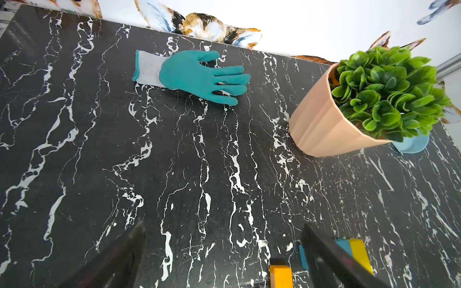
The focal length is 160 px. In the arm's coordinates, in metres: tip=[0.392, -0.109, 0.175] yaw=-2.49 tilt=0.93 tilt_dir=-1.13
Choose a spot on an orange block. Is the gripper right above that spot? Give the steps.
Orange block: pixel (281, 271)
Going straight down, the gripper lands at: (196, 225)
Error right in the picture ≈ 0.123 m
Error up in the picture ≈ -0.056 m
Picture right, in the arm's axes = (cos(yaw), sin(yaw)) = (cos(-2.49), sin(-2.49)) = (-0.795, -0.606)
Picture up, in the arm's axes = (-sin(yaw), cos(yaw)) = (0.606, -0.795)
Move = error right · picture right + error up · picture up = 0.123 · (-0.795, -0.606) + (-0.056) · (0.606, -0.795) = (-0.132, -0.030) m
Target = tip + move = (0.392, -0.109) + (-0.132, -0.030) = (0.260, -0.139) m
Length of the move = √((-0.132)² + (-0.030)²) = 0.135 m
Lined up (within 0.02 m)? 0.135 ≥ 0.02, so no
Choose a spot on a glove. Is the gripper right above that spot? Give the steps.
Glove: pixel (185, 74)
Going straight down, the gripper lands at: (196, 225)
Error right in the picture ≈ -0.041 m
Error up in the picture ≈ 0.238 m
Picture right, in the arm's axes = (cos(yaw), sin(yaw)) = (cos(-2.49), sin(-2.49)) = (-0.795, -0.606)
Picture up, in the arm's axes = (-sin(yaw), cos(yaw)) = (0.606, -0.795)
Move = error right · picture right + error up · picture up = -0.041 · (-0.795, -0.606) + 0.238 · (0.606, -0.795) = (0.177, -0.164) m
Target = tip + move = (0.392, -0.109) + (0.177, -0.164) = (0.569, -0.273) m
Length of the move = √(0.177² + (-0.164)²) = 0.241 m
Lined up (within 0.02 m)? 0.241 ≥ 0.02, so no
